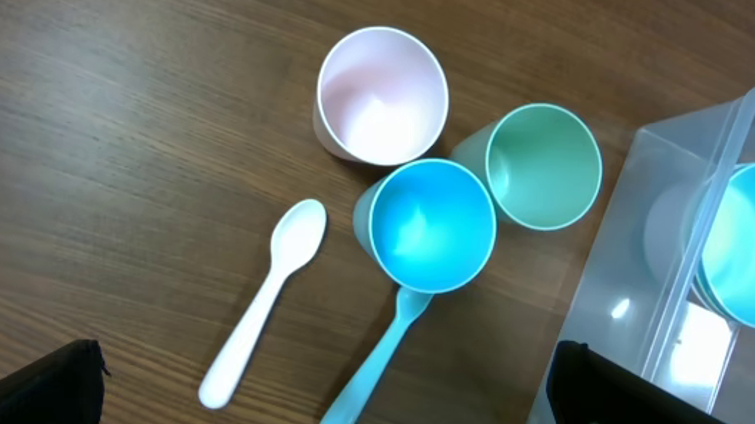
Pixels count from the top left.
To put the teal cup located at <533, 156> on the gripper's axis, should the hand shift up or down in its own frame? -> down
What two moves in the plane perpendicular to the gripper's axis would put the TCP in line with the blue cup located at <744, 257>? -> 33.8 cm to the right, 13.5 cm down
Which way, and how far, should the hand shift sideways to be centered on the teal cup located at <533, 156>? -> 14.8 cm to the right
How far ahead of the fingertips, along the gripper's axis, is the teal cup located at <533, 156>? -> around 24.3 cm
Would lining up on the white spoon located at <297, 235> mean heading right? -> no
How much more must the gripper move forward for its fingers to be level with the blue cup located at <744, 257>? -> around 24.6 cm
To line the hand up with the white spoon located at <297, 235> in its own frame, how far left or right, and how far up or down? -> 2.2 cm to the left, 9.5 cm down
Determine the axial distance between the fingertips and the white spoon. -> around 21.1 cm
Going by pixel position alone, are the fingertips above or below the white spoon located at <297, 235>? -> below
